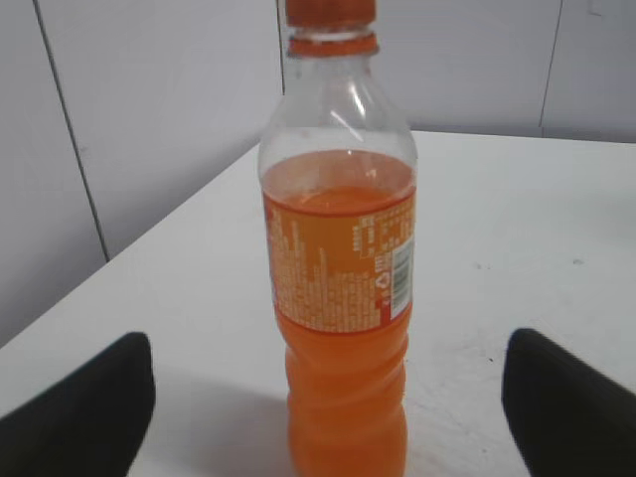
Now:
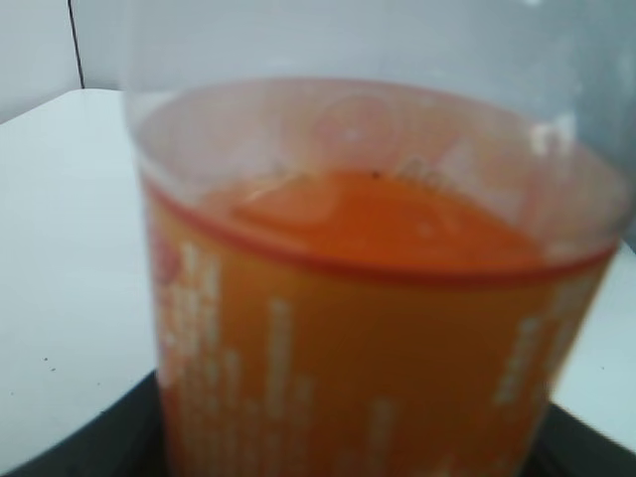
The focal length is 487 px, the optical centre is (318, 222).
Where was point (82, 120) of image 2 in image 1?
hidden
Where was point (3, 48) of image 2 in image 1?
[243, 100]
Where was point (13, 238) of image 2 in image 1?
hidden
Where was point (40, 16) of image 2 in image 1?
[264, 73]
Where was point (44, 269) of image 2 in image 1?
hidden
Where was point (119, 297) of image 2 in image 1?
hidden
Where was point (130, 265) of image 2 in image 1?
hidden
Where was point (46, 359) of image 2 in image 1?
hidden
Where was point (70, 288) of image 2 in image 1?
hidden
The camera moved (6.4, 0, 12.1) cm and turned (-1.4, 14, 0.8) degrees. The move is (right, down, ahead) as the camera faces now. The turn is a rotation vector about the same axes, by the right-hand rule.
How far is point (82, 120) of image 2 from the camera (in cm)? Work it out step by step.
Same point in image 1: hidden, so can't triangulate
Estimated depth ≈ 54.1 cm
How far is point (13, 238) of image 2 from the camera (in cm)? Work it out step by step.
Same point in image 1: hidden, so can't triangulate
Estimated depth ≈ 31.1 cm
